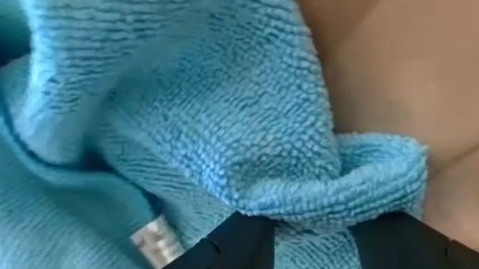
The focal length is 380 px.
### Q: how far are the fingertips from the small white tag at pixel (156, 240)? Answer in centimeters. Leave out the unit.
5.0

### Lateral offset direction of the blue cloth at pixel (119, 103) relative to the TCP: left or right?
left

